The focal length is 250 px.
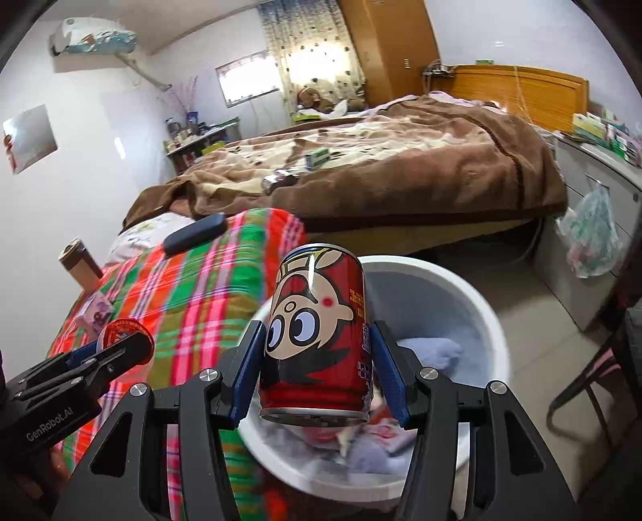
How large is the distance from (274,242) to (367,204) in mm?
270

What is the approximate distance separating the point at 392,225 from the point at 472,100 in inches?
48.32

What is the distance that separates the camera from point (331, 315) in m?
0.101

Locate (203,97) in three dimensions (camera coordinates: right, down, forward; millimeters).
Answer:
(-1227, -1870, 2057)

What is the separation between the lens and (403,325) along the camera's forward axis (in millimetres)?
287

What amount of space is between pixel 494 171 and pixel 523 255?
349 millimetres

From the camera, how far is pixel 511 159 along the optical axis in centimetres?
52.7

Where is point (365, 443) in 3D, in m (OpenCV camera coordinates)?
(0.049, 0.172, 0.190)

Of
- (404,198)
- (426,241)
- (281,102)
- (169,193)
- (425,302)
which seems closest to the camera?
(425,302)

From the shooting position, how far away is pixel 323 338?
0.095m

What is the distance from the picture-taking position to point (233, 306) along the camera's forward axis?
0.904ft

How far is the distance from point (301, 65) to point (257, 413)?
2.821m

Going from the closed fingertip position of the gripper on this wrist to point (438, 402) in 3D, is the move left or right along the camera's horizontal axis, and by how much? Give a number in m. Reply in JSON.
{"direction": "right", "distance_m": 0.037}

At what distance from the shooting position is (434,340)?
211 mm

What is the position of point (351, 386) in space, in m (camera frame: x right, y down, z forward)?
(0.015, 0.047, 0.088)

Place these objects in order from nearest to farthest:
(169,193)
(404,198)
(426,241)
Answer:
(404,198), (426,241), (169,193)

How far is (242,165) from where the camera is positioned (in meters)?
1.005

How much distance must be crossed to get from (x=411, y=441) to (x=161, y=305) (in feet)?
1.193

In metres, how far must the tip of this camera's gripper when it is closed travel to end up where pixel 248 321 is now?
0.158

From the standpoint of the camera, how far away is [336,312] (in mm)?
102

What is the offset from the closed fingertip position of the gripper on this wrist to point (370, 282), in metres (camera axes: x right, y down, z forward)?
(0.063, -0.017, 0.151)

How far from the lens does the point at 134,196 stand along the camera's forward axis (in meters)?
1.556

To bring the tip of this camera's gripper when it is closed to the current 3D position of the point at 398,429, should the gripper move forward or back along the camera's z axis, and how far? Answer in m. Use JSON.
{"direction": "forward", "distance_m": 0.066}

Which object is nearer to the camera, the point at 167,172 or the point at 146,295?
the point at 146,295

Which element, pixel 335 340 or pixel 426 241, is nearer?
pixel 335 340

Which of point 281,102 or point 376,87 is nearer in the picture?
point 376,87

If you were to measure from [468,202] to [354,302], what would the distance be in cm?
63.0
